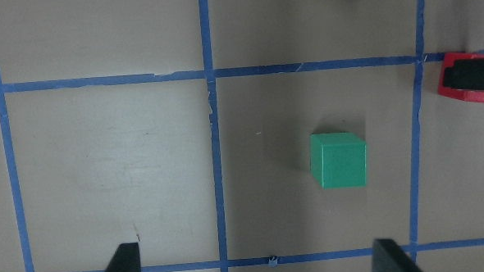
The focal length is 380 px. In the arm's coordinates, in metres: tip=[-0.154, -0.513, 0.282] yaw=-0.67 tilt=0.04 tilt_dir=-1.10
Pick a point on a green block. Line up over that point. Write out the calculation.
Green block: at (339, 154)
Spot straight below the gripper: (227, 130)
Gap right in the image ~ 0.118 m
Gap up in the image ~ -0.021 m
Image right, in the arm's axes = (cos(yaw), sin(yaw)) = (cos(-0.67), sin(-0.67)) = (0.784, -0.621)
Image up, in the arm's axes = (-sin(yaw), cos(yaw)) = (0.621, 0.784)
Move = gap right * image right + gap up * image up = 0.118 * (0.784, -0.621) + (-0.021) * (0.621, 0.784) = (0.079, -0.090) m
Goal = tip + move = (-0.154, -0.513) + (0.079, -0.090) = (-0.075, -0.603) m
Distance to move = sqrt(0.079**2 + (-0.090)**2) = 0.120 m
Already lined up (within 0.02 m)? 0.120 >= 0.02, so no
